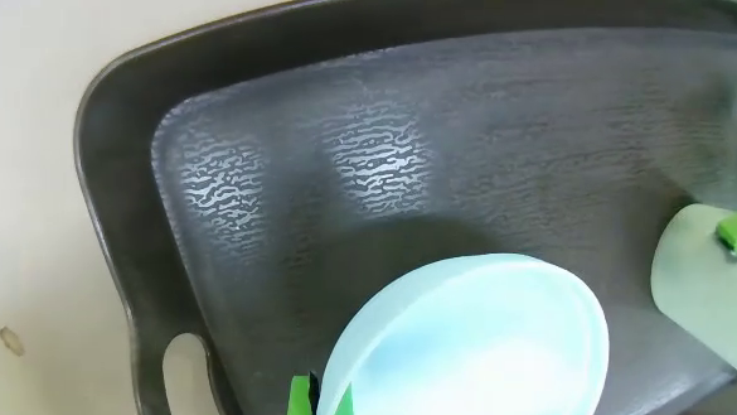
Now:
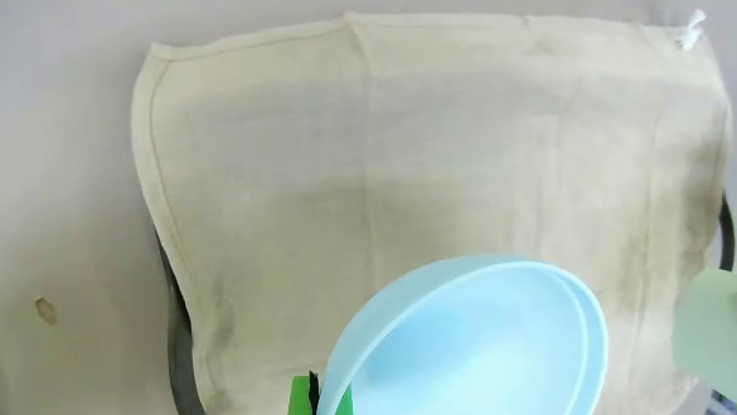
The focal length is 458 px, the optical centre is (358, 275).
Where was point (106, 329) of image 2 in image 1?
[78, 360]
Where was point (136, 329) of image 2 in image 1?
[111, 358]
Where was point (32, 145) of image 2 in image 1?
out of view
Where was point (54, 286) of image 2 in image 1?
[16, 313]
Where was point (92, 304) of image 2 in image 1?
[58, 331]
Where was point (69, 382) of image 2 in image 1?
out of view
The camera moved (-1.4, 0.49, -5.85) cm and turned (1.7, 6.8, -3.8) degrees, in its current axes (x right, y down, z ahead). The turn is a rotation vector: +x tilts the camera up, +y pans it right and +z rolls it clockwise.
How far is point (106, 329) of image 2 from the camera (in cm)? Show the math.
Same point in image 1: (78, 360)
Lens distortion: too large to triangulate
Depth: about 21.8 cm
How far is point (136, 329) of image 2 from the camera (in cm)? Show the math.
Same point in image 1: (111, 358)
Lens distortion: too large to triangulate
Depth: about 22.3 cm
